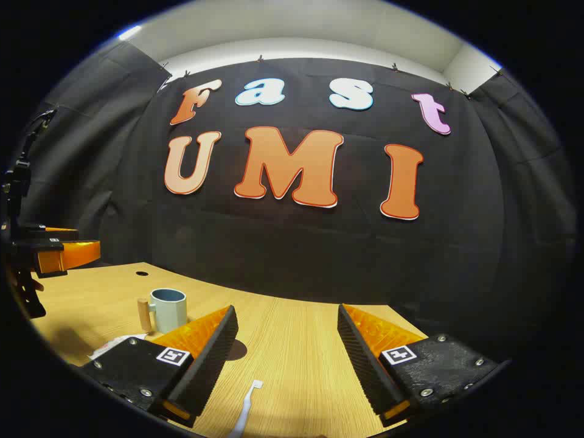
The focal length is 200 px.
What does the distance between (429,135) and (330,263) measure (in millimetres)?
631

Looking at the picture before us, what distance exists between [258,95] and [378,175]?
1.894 ft

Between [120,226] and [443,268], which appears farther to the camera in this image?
[120,226]

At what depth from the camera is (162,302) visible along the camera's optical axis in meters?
0.234

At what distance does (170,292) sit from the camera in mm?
293

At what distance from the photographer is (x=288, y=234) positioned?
1.940ft

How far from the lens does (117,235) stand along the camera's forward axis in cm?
62.0

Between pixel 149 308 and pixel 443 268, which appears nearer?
pixel 149 308

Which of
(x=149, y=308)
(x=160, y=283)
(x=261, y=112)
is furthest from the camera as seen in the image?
(x=261, y=112)

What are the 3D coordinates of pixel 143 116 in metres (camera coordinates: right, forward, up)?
(-0.755, 0.647, 0.612)

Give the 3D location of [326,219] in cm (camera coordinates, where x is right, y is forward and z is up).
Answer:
(10.2, 57.1, -0.1)

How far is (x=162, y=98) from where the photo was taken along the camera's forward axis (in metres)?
0.651

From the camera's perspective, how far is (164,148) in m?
0.657

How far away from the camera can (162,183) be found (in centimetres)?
66.1

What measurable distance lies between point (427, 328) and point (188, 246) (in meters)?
1.016

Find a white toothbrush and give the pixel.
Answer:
(247,406)

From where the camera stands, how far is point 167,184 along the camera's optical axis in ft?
2.187

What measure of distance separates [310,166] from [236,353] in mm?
569

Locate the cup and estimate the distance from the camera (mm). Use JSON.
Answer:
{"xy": [169, 309], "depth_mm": 240}
